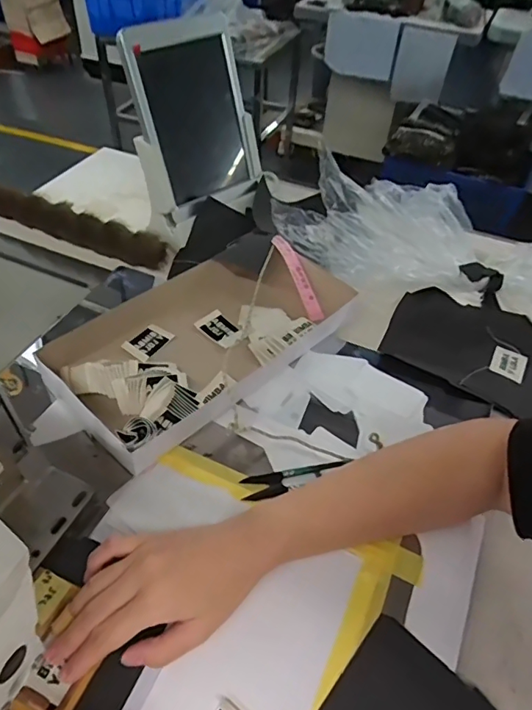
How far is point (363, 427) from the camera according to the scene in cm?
47.0

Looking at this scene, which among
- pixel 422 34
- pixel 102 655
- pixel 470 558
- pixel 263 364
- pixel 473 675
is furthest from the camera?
pixel 422 34

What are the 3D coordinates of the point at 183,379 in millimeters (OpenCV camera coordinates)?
(-80, 24, 472)

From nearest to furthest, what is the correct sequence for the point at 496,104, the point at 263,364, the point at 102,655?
the point at 102,655
the point at 263,364
the point at 496,104

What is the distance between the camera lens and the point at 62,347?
484mm

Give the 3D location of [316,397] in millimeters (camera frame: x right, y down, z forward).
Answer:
(49, 43, 490)

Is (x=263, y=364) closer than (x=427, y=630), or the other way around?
(x=427, y=630)

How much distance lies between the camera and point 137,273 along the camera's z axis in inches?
24.24

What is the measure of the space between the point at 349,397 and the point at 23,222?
1.657 feet

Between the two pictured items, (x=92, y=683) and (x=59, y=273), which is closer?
(x=92, y=683)

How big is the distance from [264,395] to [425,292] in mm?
255

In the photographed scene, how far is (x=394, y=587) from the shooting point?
1.210 feet

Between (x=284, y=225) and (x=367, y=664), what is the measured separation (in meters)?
0.48

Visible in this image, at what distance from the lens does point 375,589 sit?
364 mm

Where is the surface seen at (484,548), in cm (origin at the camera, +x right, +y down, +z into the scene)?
(17.5, 15.6, 39.6)

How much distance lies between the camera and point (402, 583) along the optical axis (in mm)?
371

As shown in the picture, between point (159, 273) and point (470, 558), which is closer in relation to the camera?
point (470, 558)

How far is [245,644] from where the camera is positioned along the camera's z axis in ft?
1.08

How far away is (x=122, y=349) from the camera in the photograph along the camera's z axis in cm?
51.5

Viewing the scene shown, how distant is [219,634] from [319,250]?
16.94 inches

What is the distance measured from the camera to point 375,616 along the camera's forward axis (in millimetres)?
348

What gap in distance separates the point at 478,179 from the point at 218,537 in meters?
2.44

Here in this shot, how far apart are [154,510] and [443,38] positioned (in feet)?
7.07
